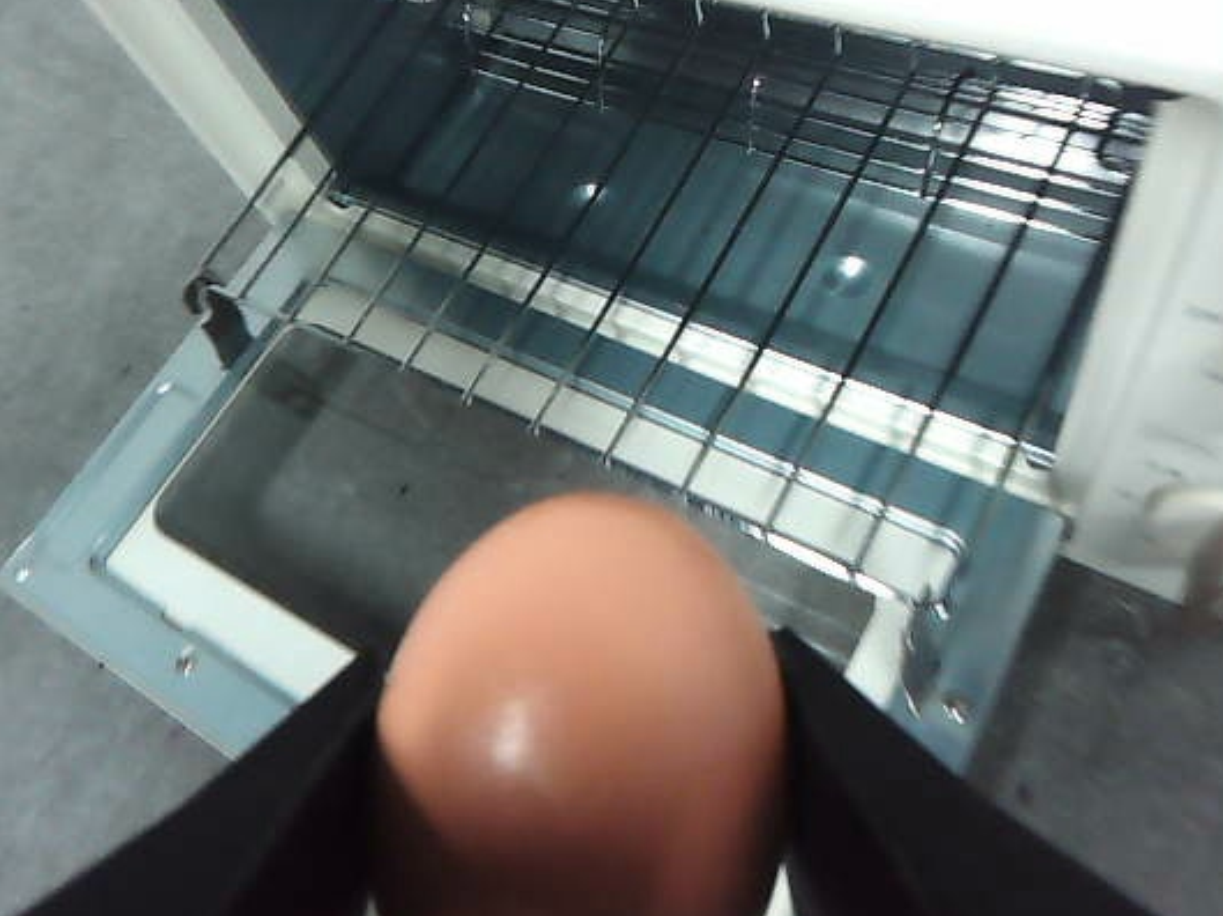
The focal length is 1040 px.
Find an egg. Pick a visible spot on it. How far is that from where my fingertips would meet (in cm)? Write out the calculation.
Where the fingertips would meet: pixel (579, 675), depth ≈ 12.3 cm
Egg: pixel (581, 785), depth ≈ 9.2 cm
Forward = object depth - fingertip depth = 9.2 - 12.3 = -3.1 cm
Right of the fingertips ≈ 0.0 cm
Down from the fingertips ≈ 0.2 cm
Distance = √(forward² + right² + down²) = √((-3.1)² + 0.0² + 0.2²) = 3.1 cm
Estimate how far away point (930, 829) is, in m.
0.080
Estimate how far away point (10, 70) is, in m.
0.556
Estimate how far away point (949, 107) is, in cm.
32.9
